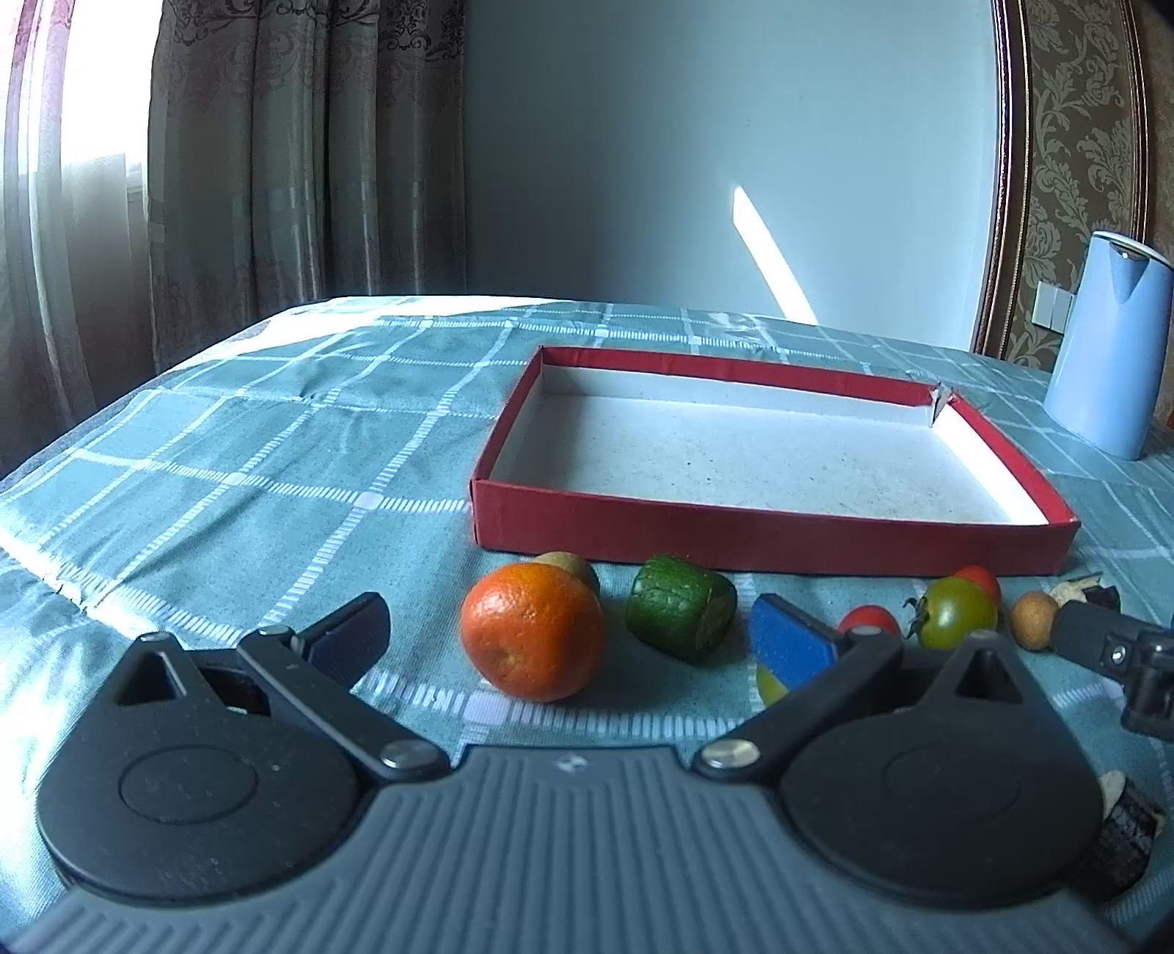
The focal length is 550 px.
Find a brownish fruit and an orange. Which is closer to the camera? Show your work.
Brownish fruit: at (1033, 604), depth ≈ 16.7 cm
Orange: at (532, 624), depth ≈ 14.7 cm
Compare the depths: 14.7 < 16.7
Closer: orange
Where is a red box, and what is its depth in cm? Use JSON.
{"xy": [613, 455], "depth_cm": 30.3}
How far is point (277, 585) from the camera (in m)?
0.20
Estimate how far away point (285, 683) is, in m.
0.07
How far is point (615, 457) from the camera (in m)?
0.30
